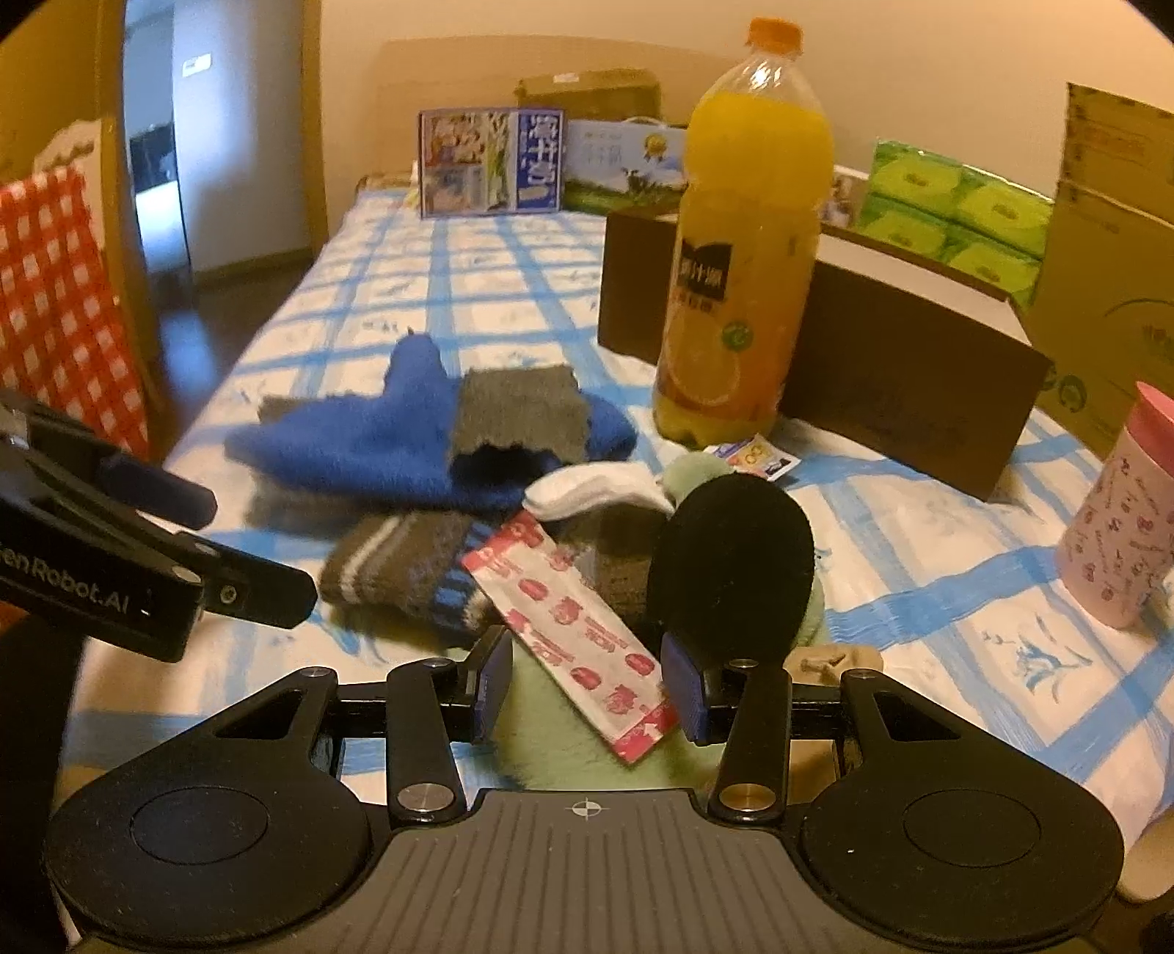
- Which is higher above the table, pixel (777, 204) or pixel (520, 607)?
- pixel (777, 204)
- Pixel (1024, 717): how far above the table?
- approx. 0 millimeters
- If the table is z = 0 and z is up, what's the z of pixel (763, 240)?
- approx. 132 millimeters
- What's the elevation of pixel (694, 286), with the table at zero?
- approx. 97 millimeters
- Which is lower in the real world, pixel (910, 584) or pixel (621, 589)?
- pixel (910, 584)
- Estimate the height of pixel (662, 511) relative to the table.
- approx. 55 millimeters
